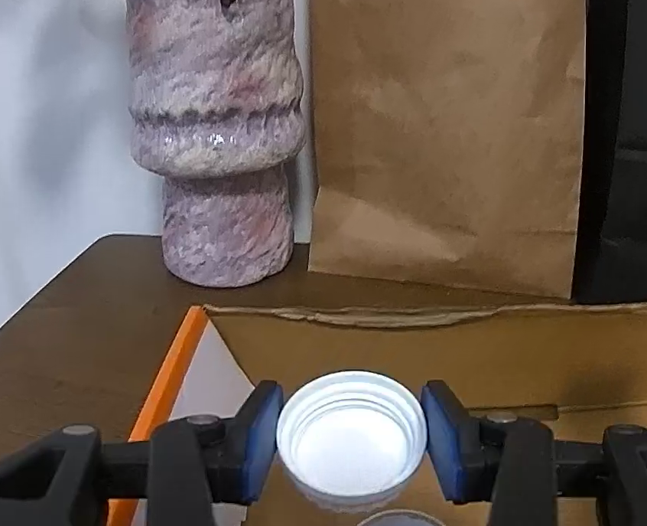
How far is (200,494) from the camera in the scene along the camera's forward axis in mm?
77

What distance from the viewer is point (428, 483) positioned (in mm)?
263

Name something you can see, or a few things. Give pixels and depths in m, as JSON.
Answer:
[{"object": "white cap", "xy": [350, 440], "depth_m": 0.134}]

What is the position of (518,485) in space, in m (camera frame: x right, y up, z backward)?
(0.029, -0.033, -0.077)

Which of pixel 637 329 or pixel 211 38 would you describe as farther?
pixel 211 38

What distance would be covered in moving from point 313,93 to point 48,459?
393 mm

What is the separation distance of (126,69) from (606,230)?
0.438m

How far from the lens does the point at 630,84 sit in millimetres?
319

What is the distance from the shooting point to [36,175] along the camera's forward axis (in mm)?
569

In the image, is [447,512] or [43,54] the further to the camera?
[43,54]

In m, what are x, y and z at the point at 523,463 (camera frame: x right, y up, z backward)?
(0.032, -0.033, -0.084)

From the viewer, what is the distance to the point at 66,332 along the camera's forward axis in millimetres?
390

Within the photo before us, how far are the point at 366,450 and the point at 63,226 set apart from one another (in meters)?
0.554

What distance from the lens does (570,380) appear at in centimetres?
29.3

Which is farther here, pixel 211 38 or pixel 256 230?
pixel 256 230

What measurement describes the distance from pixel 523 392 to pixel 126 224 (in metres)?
0.432

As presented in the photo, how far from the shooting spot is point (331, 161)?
44.8 centimetres

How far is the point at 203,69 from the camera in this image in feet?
1.164
